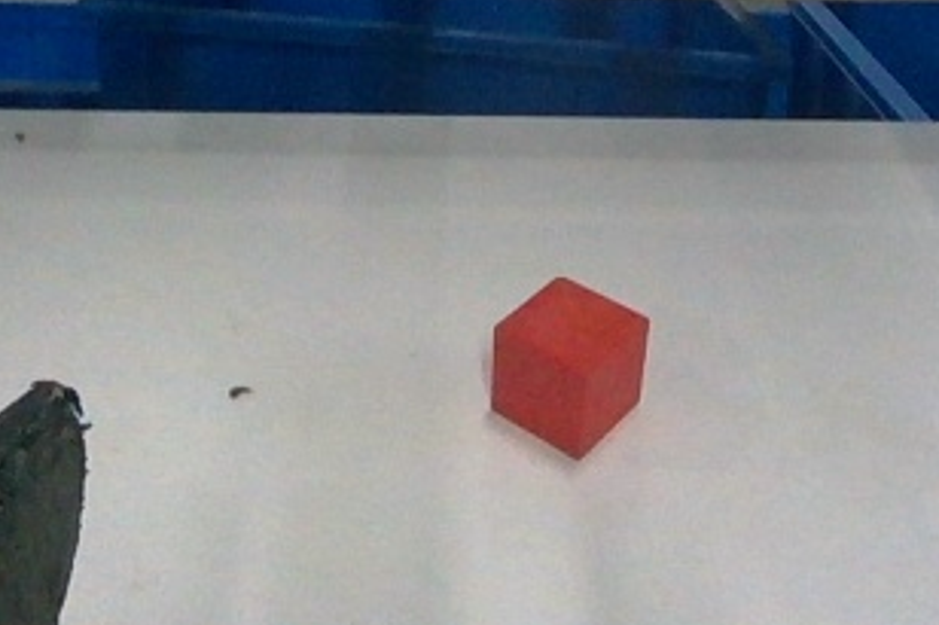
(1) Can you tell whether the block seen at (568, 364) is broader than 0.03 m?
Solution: yep
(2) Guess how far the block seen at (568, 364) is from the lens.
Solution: Estimated at 0.359 m.
